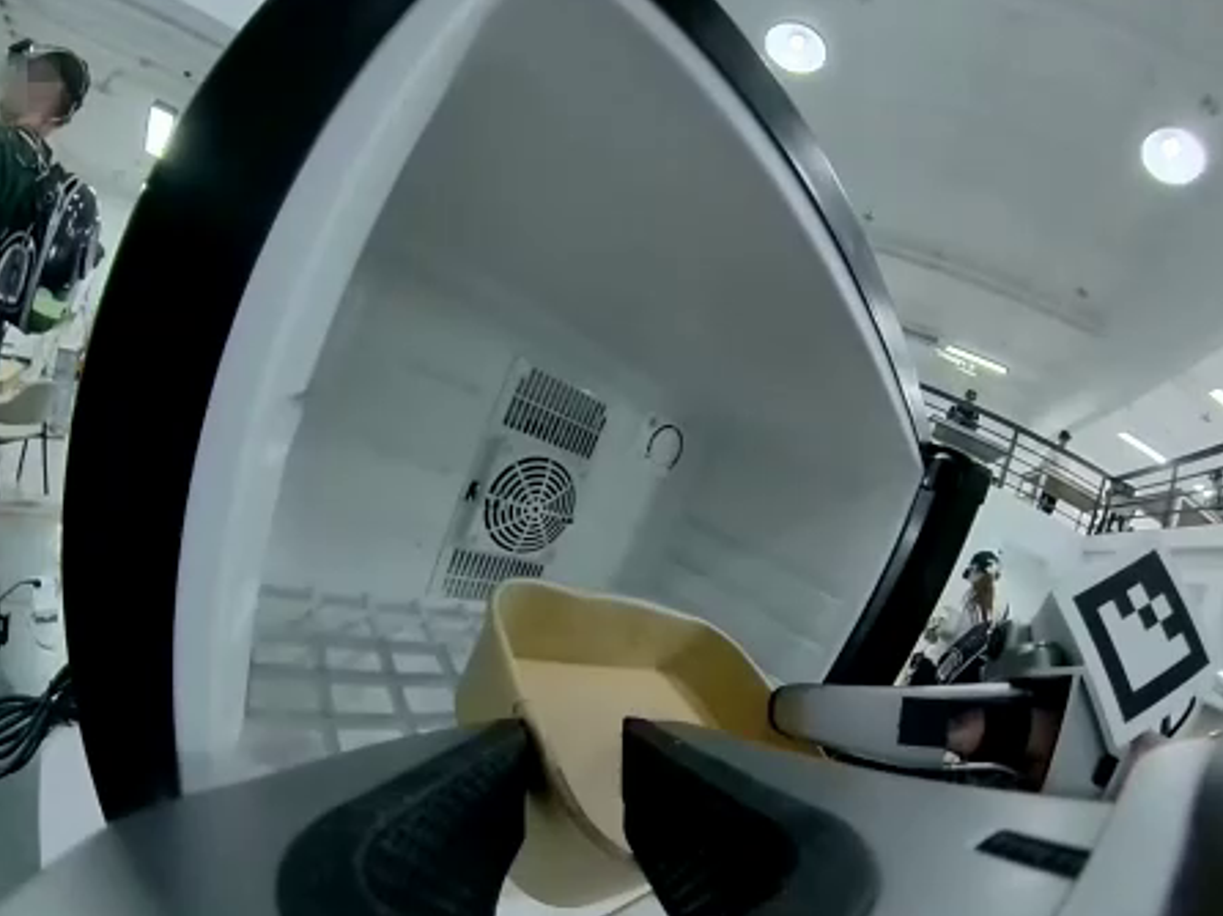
Width of the round fan vent near (527, 508) please.
Answer:
Close to 3.0 inches.
